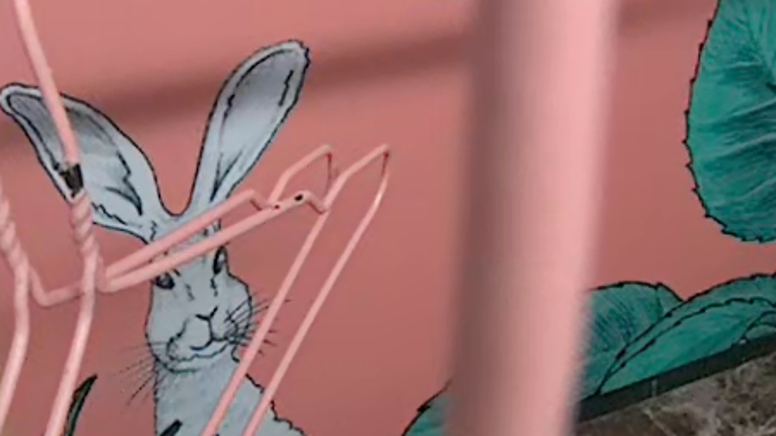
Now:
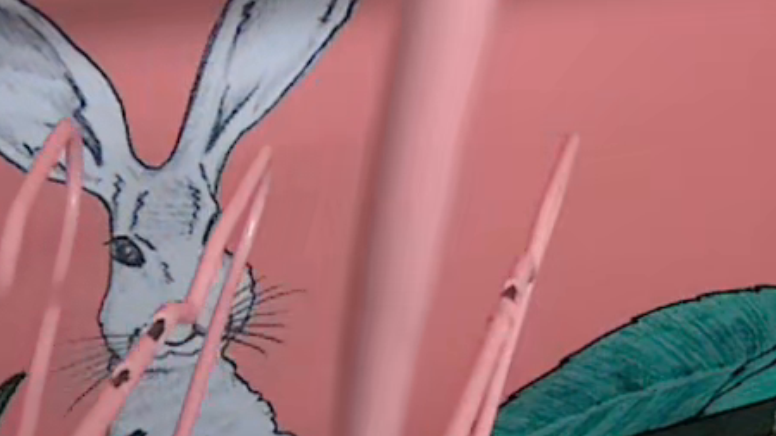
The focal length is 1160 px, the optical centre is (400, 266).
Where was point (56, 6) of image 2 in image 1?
[109, 107]
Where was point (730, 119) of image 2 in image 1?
hidden
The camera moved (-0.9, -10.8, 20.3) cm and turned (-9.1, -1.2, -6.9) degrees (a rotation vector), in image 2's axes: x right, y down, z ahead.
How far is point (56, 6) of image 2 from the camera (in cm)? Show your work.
Match in image 1: (109, 107)
Lens distortion: small, but non-square pixels can throw off triangulation
Estimated depth ≈ 38.5 cm
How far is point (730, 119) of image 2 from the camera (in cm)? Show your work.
Match in image 1: hidden, so can't triangulate
Estimated depth ≈ 53.0 cm
